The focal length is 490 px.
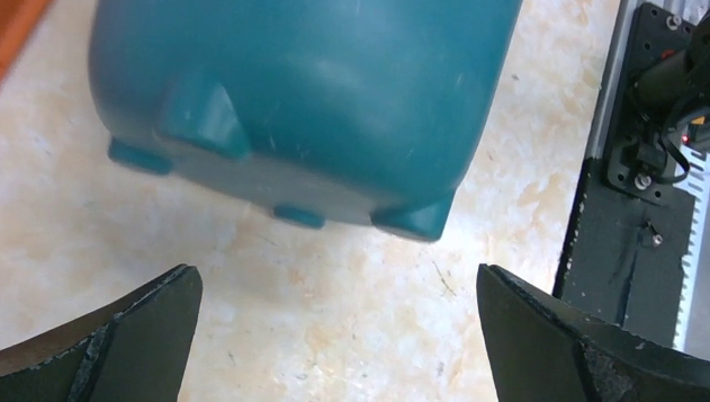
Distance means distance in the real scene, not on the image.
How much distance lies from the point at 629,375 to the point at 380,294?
30.3 centimetres

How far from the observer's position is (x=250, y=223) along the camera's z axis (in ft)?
1.165

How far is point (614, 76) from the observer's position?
0.474 metres

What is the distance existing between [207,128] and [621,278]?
0.393 m

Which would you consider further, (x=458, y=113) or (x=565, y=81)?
(x=565, y=81)

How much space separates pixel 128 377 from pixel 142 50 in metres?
0.130

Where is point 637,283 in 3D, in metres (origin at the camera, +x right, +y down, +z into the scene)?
(0.246, 0.072, 0.429)

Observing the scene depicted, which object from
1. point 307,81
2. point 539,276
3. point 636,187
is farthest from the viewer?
point 636,187

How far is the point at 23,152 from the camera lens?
0.322m

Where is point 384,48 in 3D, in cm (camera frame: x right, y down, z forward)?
(1.0, -5.5, 17.8)

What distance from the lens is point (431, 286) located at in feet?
1.260

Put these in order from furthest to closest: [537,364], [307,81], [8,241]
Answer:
1. [8,241]
2. [307,81]
3. [537,364]

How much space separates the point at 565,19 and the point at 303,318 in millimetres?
371

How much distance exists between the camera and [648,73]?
444mm

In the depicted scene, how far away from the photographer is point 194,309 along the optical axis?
0.138 metres

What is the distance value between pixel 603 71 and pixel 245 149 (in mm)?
414

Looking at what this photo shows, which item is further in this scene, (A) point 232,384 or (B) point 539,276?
(B) point 539,276

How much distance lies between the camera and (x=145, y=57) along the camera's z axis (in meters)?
0.180

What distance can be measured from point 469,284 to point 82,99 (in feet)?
1.060

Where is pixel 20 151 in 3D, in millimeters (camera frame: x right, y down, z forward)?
(-229, -34, 322)

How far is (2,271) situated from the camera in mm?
305

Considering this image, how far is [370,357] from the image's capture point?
0.360 m

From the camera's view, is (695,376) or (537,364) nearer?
(695,376)
